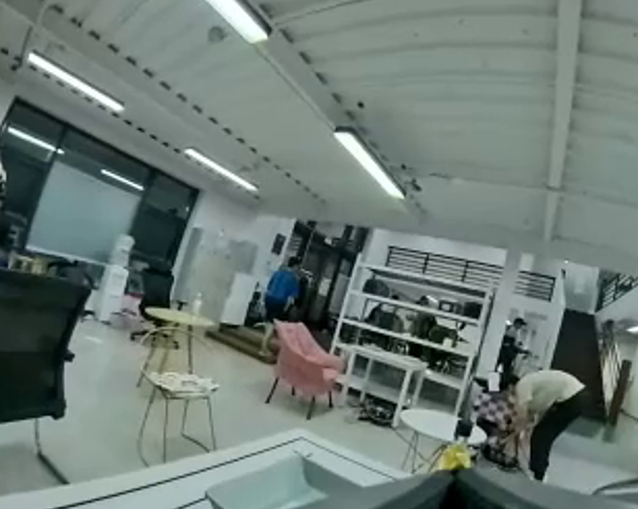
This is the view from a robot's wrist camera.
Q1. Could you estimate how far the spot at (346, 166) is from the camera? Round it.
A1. 4.1 metres.

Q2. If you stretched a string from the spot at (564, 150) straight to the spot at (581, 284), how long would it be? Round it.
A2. 2.9 metres.

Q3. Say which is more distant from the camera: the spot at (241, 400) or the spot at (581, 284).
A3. The spot at (581, 284).

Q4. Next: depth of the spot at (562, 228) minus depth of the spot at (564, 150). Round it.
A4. 1.2 metres.

